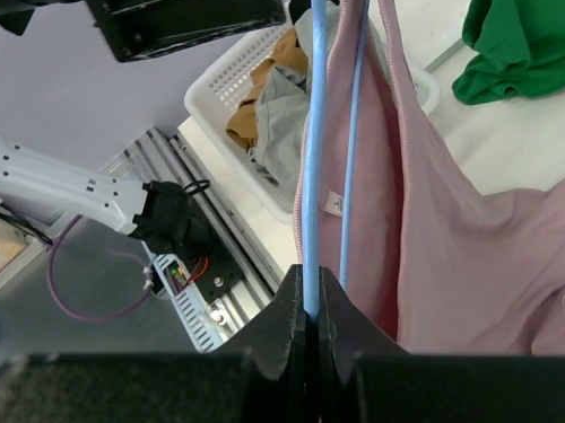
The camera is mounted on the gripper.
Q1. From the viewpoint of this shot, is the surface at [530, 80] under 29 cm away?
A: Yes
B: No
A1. B

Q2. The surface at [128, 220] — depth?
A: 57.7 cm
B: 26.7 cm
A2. A

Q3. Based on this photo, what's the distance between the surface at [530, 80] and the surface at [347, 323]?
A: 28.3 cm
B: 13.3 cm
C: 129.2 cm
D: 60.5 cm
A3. D

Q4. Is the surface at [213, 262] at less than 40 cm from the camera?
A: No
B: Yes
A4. A

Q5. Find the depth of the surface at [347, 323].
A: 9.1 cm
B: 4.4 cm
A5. A

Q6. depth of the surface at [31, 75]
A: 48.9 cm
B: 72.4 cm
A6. B

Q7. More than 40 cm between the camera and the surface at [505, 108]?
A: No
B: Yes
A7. B

